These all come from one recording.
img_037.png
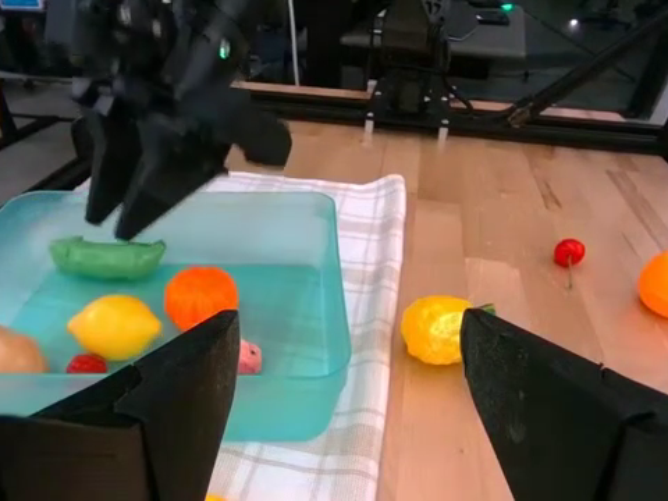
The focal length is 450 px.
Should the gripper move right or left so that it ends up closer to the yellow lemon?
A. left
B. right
A.
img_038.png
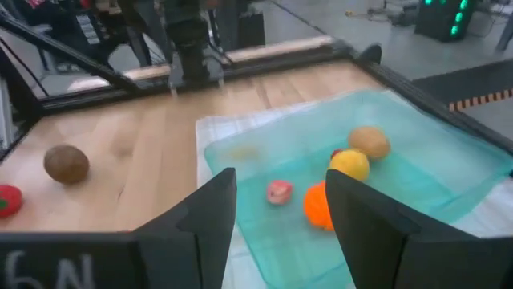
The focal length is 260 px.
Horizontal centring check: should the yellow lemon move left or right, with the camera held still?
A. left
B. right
A.
